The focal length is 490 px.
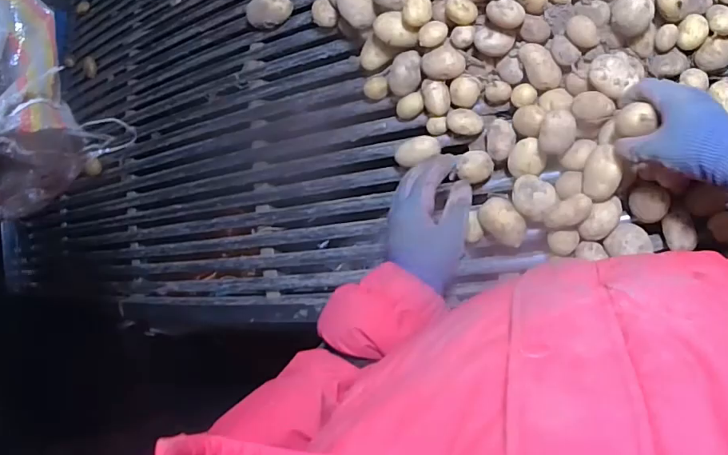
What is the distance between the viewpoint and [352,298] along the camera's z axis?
17.35 inches

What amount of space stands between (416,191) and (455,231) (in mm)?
56

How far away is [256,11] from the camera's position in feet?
2.20

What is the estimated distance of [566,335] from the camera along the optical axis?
0.707 feet

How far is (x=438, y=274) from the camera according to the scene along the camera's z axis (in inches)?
17.55

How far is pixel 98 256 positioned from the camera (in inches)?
38.40

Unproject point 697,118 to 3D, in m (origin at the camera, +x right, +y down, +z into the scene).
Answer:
(0.277, -0.089, 0.336)

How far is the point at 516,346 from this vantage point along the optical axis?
22.1 centimetres

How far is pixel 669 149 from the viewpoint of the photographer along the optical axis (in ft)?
1.16

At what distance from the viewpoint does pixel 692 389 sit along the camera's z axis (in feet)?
0.52

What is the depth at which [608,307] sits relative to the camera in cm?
23.2

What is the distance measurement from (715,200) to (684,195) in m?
0.04

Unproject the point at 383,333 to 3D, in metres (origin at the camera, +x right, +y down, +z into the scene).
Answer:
(0.014, 0.088, 0.406)

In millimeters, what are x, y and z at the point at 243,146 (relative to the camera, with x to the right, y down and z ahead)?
(-189, -119, 738)

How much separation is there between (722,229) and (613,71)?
21.2cm
